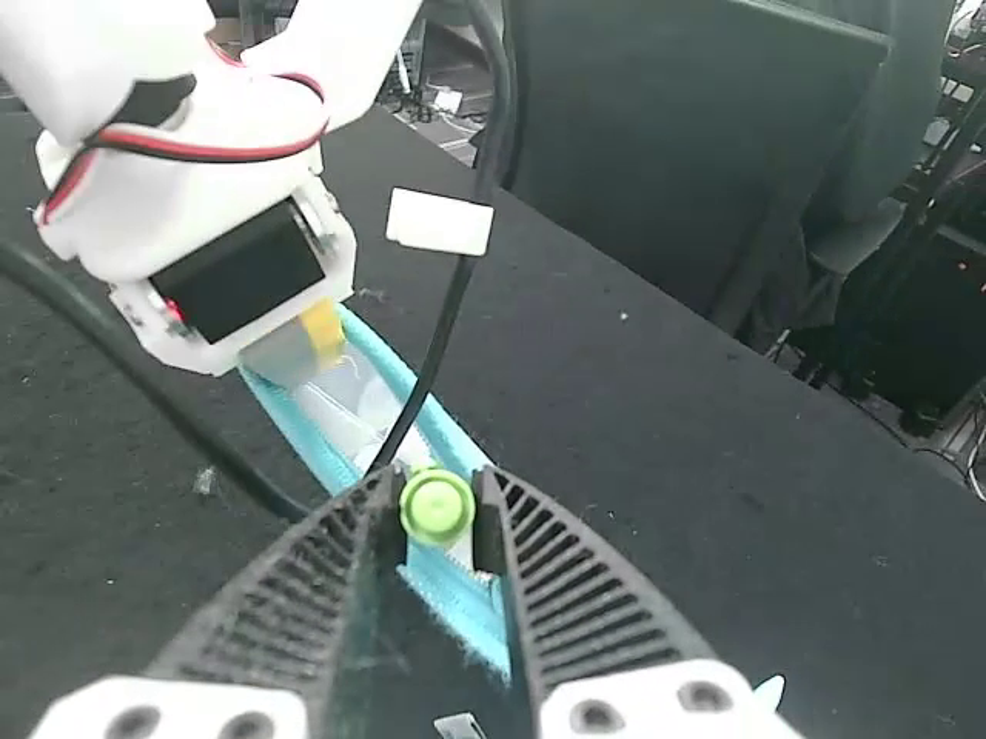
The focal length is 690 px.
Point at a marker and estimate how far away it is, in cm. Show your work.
Position in the image: (435, 502)
Edges: (429, 544), (443, 470)
Span in pixels = √((443 - 429)² + (544 - 470)²) = 75 px
Physical span ≈ 1.3 cm
Depth = focal length · physical span / span in pixels = 690 · 1.3 / 75 = 12.0 cm
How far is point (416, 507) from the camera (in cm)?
12.1
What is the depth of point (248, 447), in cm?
36.0
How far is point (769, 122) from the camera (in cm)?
68.7
